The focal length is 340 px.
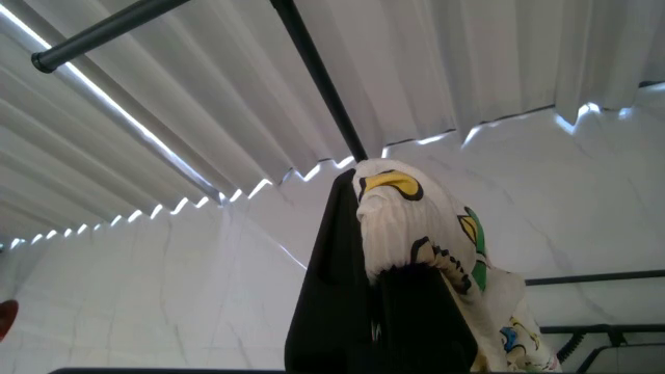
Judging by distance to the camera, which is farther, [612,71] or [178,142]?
[178,142]

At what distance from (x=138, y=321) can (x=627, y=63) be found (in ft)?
7.472

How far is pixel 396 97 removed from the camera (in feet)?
4.496

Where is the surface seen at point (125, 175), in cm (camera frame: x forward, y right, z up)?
(184.9, -113.2, 7.2)

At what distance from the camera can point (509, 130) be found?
55.47 inches

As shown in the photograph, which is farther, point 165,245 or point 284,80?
point 165,245

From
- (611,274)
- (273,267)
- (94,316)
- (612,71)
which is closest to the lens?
(611,274)

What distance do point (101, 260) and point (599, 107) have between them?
268.0 centimetres

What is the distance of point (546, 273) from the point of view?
3.484 feet

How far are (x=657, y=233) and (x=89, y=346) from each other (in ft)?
7.883

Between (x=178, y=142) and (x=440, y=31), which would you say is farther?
(x=178, y=142)

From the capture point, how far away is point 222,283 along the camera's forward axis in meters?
1.578

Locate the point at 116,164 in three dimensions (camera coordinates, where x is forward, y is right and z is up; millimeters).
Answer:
(1776, -1132, 124)

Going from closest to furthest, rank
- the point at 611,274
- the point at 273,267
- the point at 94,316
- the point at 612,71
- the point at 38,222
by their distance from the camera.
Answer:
the point at 611,274
the point at 612,71
the point at 273,267
the point at 94,316
the point at 38,222

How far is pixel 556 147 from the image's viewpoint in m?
1.286

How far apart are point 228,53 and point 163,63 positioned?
0.248 m

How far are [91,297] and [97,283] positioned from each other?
0.295ft

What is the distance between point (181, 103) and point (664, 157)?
5.789 ft

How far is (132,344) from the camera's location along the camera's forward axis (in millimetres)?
1589

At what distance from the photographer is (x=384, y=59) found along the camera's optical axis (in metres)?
1.220

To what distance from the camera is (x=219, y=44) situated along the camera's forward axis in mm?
1197

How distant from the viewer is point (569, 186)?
1.185 meters

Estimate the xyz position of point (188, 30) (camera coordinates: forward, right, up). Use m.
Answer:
(1.148, -0.486, 0.540)
